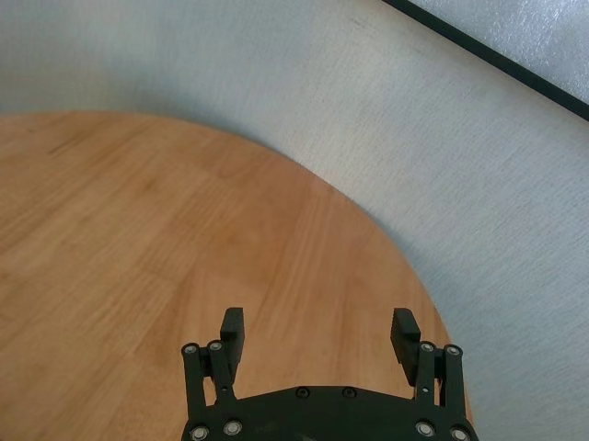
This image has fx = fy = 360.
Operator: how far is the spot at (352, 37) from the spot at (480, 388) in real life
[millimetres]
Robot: 566
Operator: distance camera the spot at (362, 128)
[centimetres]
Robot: 47.7
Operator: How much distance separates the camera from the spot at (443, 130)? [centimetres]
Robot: 43.1
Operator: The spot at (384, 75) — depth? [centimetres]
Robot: 43.4
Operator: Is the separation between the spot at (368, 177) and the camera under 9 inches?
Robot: No
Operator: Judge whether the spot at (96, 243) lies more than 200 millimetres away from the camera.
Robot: Yes
